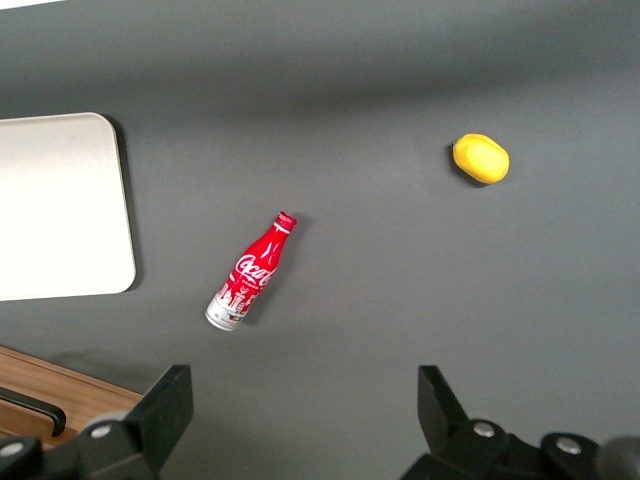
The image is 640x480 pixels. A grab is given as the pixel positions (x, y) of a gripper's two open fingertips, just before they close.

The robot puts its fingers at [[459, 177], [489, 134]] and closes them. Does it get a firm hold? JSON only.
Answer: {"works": true}

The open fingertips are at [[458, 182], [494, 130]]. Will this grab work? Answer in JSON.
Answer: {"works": true}

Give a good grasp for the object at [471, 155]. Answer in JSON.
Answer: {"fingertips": [[460, 179], [495, 137]]}

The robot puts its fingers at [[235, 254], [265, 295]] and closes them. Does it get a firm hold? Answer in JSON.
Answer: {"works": true}

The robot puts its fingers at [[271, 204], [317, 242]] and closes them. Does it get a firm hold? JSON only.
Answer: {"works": false, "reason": "off_balance"}

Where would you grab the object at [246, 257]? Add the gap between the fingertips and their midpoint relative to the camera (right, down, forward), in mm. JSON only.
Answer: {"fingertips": [[234, 256], [275, 283]], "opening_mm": 71, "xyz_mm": [-102, 43, 563]}

